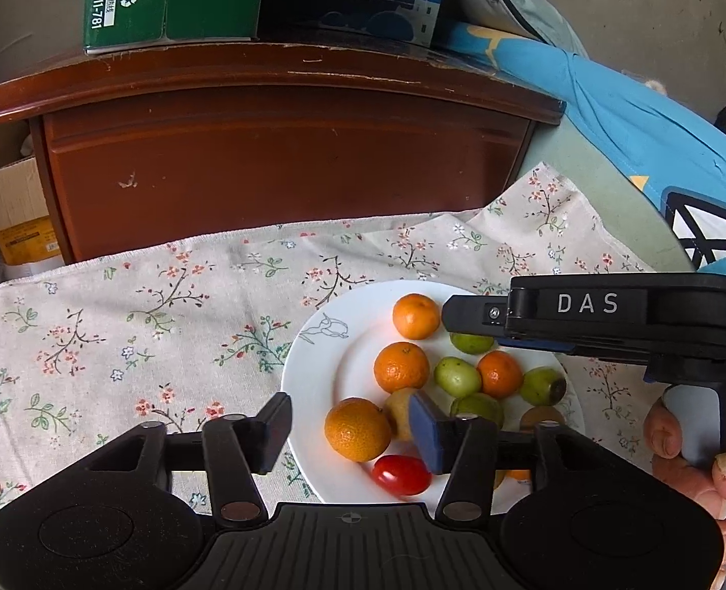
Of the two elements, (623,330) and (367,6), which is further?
(367,6)

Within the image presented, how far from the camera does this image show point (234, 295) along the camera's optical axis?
0.26 m

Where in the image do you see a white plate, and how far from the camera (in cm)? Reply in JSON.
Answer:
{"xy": [321, 364], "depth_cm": 22.3}

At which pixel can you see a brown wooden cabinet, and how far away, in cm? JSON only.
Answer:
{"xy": [276, 160], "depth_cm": 27.3}

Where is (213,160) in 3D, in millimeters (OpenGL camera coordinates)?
(-108, 99, -250)

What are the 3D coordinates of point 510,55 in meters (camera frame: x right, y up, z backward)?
(0.179, 0.291, -0.367)

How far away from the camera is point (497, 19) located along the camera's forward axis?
14.56 inches

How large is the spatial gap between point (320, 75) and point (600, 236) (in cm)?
26.9

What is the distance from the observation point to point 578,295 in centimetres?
10.3

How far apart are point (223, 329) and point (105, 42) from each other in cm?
20.8

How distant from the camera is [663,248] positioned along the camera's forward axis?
253 millimetres

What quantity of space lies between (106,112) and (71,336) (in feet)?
0.51

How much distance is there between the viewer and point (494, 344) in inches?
10.24

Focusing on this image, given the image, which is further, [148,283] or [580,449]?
[148,283]

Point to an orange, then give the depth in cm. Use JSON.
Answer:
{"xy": [356, 429], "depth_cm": 17.5}

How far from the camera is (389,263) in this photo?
1.026ft

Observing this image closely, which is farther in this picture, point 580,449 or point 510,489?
point 510,489

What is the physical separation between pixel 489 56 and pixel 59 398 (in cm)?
55.1

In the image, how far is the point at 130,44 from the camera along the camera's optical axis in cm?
16.0

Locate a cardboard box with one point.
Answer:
[11, 201]

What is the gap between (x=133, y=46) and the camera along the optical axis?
162mm
